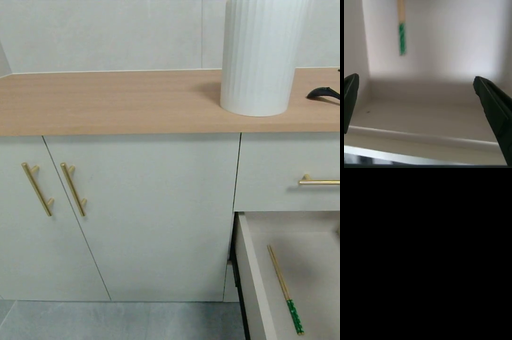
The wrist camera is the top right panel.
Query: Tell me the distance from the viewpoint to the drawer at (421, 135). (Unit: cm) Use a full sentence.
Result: Looking through the camera, the drawer at (421, 135) is about 25.9 centimeters away.
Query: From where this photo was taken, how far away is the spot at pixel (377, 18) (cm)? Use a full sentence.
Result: The spot at pixel (377, 18) lies at roughly 35.0 centimeters from the camera.
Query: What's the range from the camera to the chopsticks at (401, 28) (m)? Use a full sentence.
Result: In this image, the depth of the chopsticks at (401, 28) is roughly 0.350 meters.
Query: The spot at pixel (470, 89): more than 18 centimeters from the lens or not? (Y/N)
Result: Y
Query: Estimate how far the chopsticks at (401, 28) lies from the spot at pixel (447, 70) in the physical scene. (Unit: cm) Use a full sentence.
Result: A string stretched from the spot at pixel (447, 70) to the chopsticks at (401, 28) would measure 14.6 centimeters.
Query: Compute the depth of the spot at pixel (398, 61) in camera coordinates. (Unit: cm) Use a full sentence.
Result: From the lens, the spot at pixel (398, 61) is about 38.1 centimeters away.
